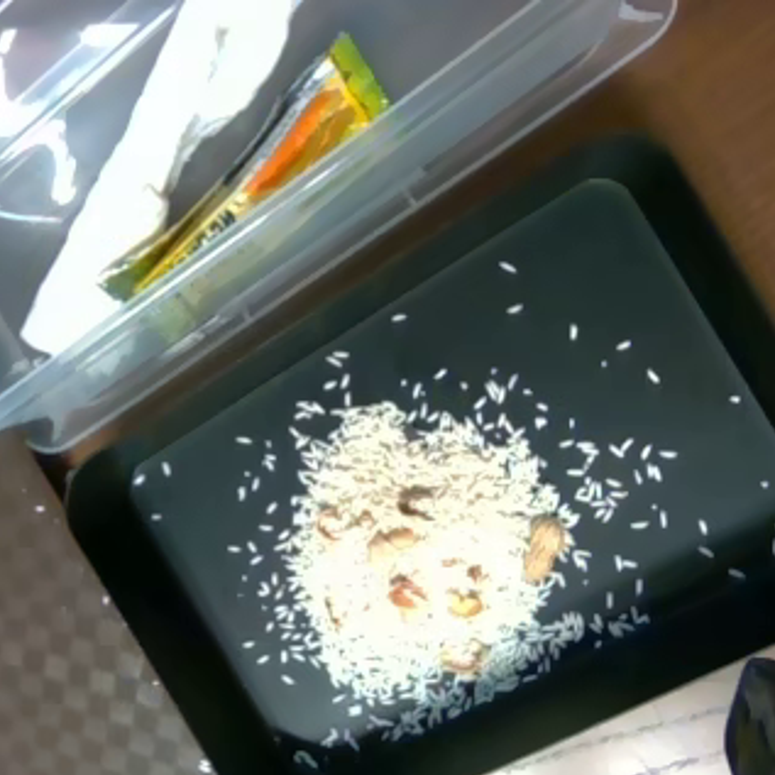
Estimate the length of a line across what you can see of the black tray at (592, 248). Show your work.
Real span ≈ 20.0 cm
Edges: (343, 295), (600, 720)
Apparent span = sqrt((600 - 343)^2 + (720 - 295)^2) = 497 px
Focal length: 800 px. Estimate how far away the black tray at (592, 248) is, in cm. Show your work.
Depth = focal length * real span / apparent span = 800 * 20.0 / 497 = 32.2 cm
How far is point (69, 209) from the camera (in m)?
0.351
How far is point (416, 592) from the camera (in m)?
0.338
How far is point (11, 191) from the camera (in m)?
0.357
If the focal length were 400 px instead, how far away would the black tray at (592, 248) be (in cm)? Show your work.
Depth = focal length * real span / apparent span = 400 * 20.0 / 497 = 16.1 cm
